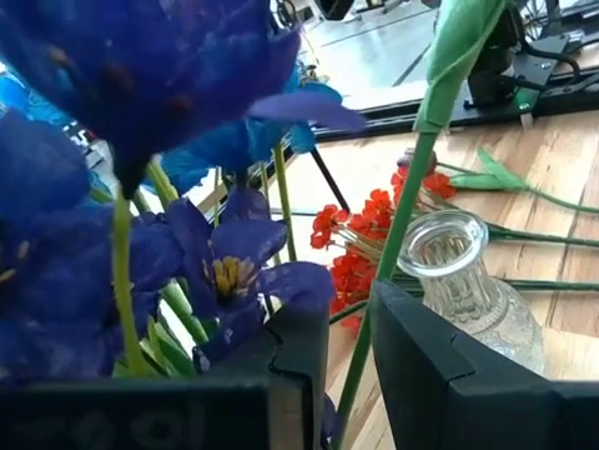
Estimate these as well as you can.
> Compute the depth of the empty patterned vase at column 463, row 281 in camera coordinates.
roughly 20.1 centimetres
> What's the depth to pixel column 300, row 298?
roughly 9.0 centimetres
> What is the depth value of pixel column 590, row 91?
roughly 43.7 centimetres
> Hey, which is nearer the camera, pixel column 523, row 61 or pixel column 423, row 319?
pixel column 423, row 319
